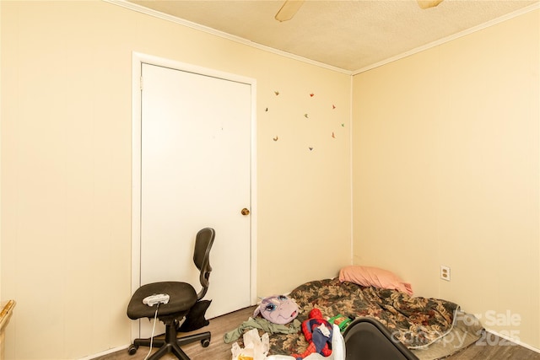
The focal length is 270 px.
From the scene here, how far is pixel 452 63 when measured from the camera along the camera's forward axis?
7.84 feet

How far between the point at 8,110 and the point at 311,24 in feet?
7.12

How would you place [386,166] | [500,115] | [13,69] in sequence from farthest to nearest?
[386,166] → [500,115] → [13,69]

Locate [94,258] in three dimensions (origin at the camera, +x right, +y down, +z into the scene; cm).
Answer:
(-122, 55, 190)

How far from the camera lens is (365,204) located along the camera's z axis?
10.4 ft

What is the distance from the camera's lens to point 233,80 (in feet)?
8.09

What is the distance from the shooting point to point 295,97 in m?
2.87

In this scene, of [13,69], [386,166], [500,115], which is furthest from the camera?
[386,166]

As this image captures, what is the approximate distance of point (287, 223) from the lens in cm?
283

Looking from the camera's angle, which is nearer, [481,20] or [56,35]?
[56,35]

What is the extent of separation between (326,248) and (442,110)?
179 centimetres

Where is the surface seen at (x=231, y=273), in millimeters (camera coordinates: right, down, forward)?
(-347, 846, 2469)

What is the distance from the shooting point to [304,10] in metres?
2.03

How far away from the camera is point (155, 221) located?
6.95 feet

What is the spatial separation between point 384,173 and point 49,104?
2.95 m

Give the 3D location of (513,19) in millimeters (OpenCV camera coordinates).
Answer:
(1825, -1202, 2049)

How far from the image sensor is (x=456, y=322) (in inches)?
86.7

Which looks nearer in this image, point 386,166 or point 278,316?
point 278,316

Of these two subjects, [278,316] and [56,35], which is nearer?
[56,35]

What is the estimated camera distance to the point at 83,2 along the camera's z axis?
6.05 feet

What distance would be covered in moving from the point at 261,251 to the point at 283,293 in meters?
0.54

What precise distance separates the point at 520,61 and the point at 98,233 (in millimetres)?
3306

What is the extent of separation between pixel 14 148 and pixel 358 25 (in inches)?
101
